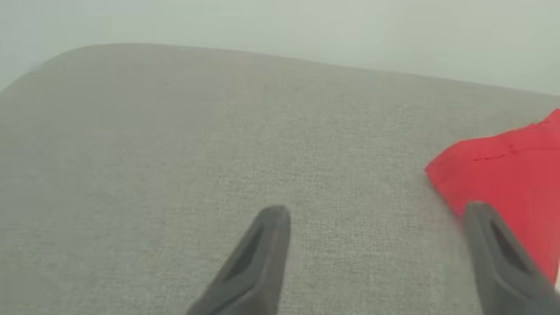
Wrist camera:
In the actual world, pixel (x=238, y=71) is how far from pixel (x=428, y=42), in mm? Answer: Roughly 325 mm.
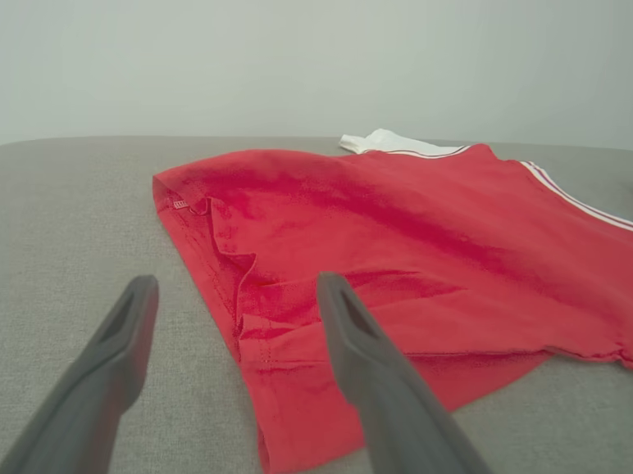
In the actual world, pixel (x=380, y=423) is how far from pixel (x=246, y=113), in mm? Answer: Roughly 698 mm.
